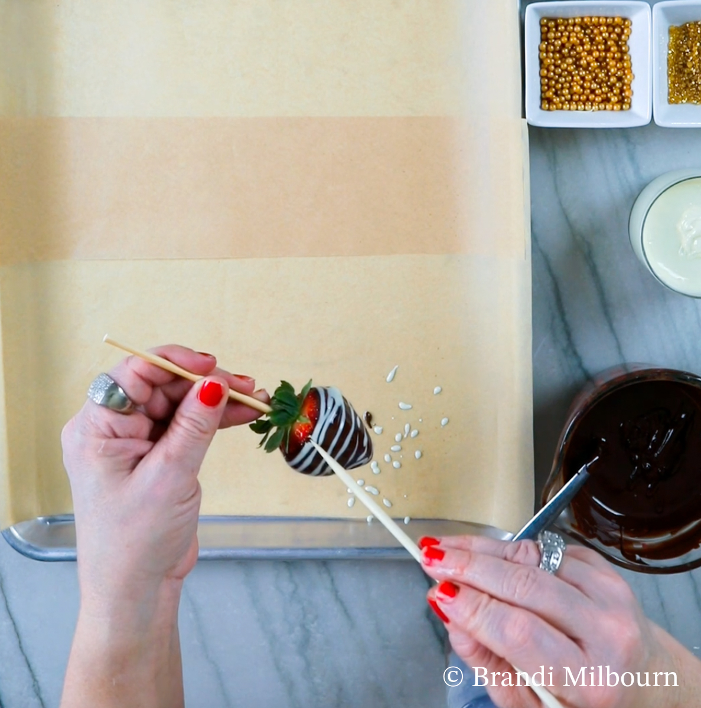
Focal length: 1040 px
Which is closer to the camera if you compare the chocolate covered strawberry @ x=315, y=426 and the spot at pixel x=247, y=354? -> The chocolate covered strawberry @ x=315, y=426.
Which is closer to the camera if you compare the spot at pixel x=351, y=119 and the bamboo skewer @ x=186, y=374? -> The bamboo skewer @ x=186, y=374.
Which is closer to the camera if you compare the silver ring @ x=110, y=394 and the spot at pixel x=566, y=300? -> The silver ring @ x=110, y=394.
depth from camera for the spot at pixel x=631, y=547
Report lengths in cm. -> 53.0 cm.
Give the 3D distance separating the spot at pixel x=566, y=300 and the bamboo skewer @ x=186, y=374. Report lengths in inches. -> 9.5 in.
